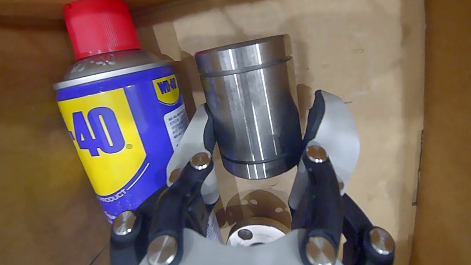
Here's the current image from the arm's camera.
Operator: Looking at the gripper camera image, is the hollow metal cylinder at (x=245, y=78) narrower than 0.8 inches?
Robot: no
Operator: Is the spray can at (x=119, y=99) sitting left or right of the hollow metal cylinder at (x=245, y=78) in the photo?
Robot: left
